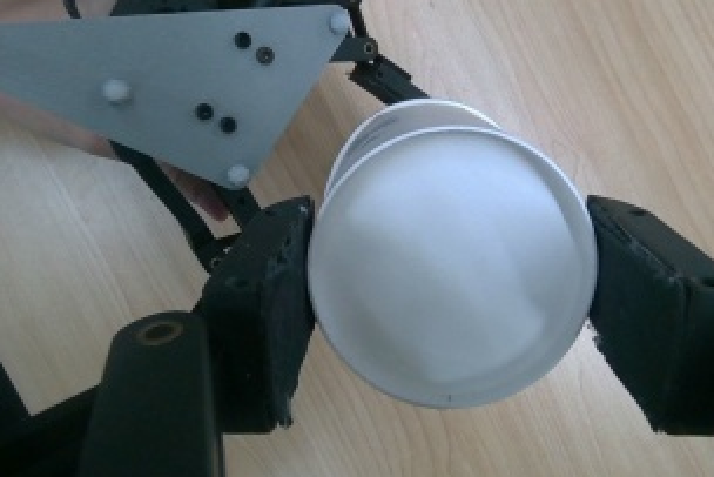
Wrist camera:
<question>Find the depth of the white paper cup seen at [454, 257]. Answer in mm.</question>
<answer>89 mm</answer>
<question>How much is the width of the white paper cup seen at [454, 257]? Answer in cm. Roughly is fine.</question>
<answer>5 cm</answer>
